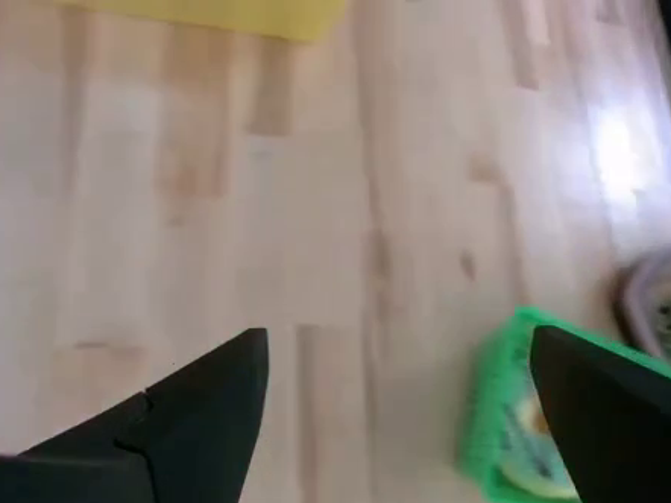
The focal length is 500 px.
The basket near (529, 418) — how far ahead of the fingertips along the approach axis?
Around 15.1 cm to go.
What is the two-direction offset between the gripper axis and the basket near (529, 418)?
The move is 8.6 cm to the right and 13.3 cm down.
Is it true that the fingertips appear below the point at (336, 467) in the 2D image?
No.
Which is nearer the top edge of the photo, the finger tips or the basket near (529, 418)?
The finger tips are closer to the top edge than the basket near (529, 418).
